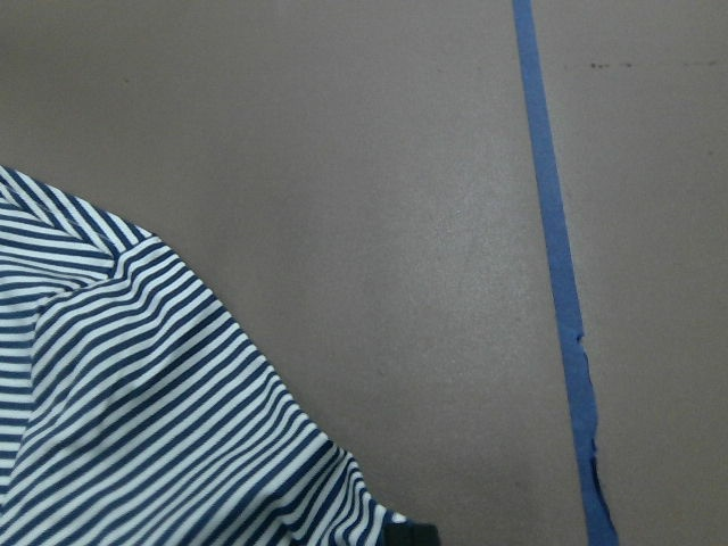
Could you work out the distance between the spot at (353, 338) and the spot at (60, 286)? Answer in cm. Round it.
About 12 centimeters.

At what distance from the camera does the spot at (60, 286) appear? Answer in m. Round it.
About 0.22 meters.

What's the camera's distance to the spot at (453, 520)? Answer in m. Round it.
About 0.18 meters.

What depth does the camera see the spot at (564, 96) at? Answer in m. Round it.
About 0.27 meters.

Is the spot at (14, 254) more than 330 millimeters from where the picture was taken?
No.

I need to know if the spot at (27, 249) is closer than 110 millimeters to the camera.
No.

